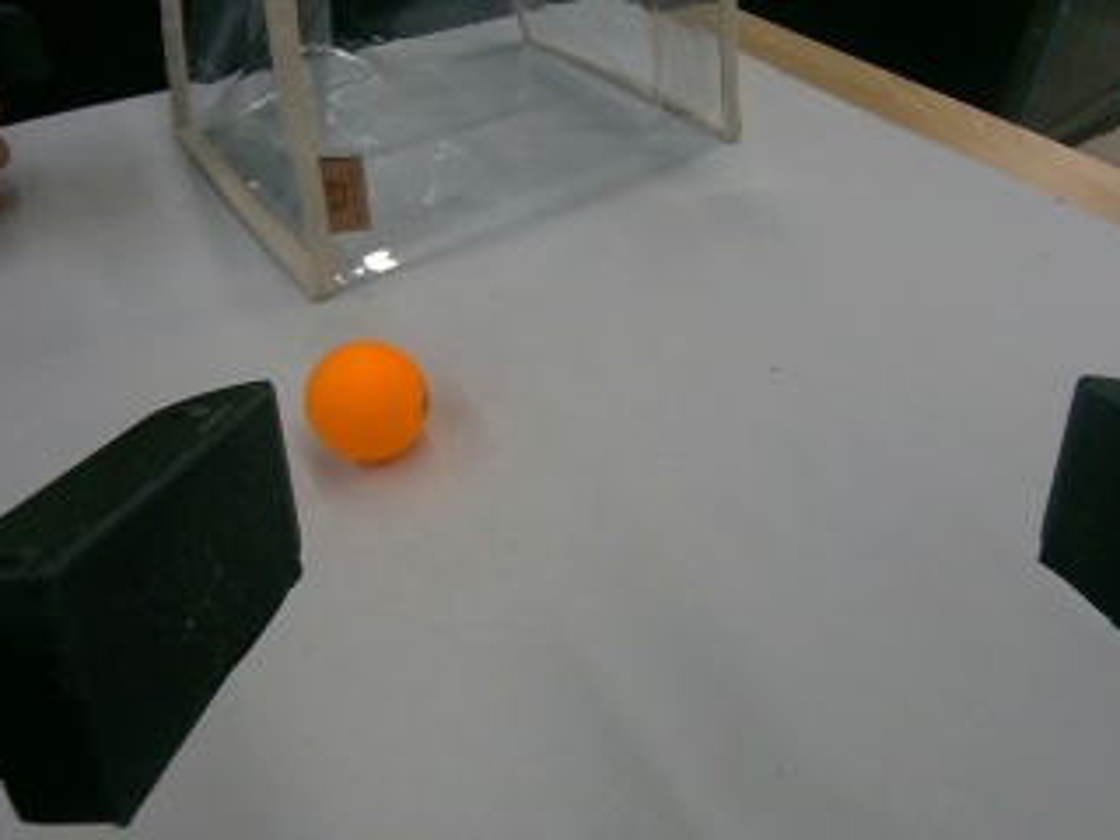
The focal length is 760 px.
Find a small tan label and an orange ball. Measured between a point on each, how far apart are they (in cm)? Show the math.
Small tan label: pixel (344, 183), depth: about 31.2 cm
Orange ball: pixel (365, 383), depth: about 24.1 cm
Gap in the image plane: about 9.1 cm
Depth gap = 31.2 - 24.1 = 7.1 cm
Straight-line distance = sqrt(gap in the image plane^2 + depth gap^2) = sqrt(9.1^2 + 7.1^2) = 11.5 cm
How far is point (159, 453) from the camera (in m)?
0.070
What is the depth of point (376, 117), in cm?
45.3
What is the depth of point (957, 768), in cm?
18.8
